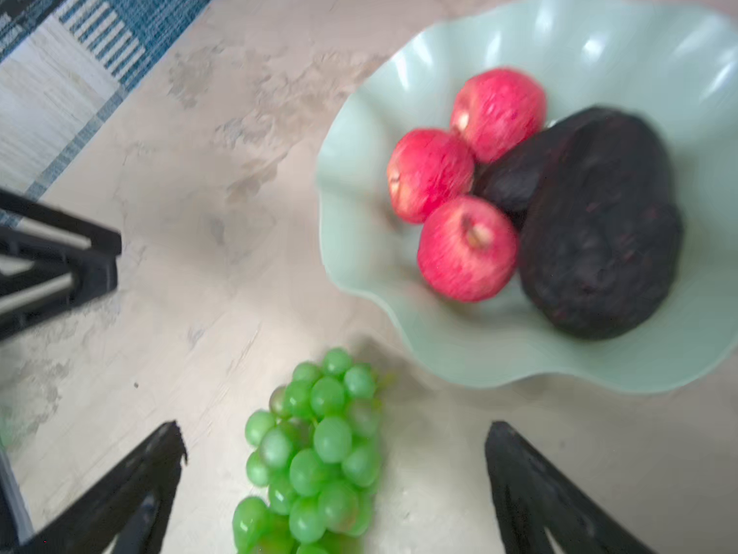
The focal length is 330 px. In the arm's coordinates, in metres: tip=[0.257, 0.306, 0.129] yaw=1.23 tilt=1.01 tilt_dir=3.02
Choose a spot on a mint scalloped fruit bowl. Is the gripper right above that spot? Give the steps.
Mint scalloped fruit bowl: at (660, 60)
Spot straight below the gripper: (399, 447)
Error right in the image ≈ 0.173 m
Error up in the image ≈ 0.175 m
Image right, in the arm's axes = (cos(yaw), sin(yaw)) = (cos(1.23), sin(1.23)) = (0.334, 0.942)
Image up, in the arm's axes = (-sin(yaw), cos(yaw)) = (-0.942, 0.334)
Move = error right × image right + error up × image up = 0.173 × (0.334, 0.942) + 0.175 × (-0.942, 0.334) = (-0.107, 0.221) m
Goal = tip + move = (0.257, 0.306) + (-0.107, 0.221) = (0.150, 0.527) m
Distance to move = √((-0.107)² + 0.221²) = 0.246 m
Lined up (within 0.02 m)? 0.246 ≥ 0.02, so no
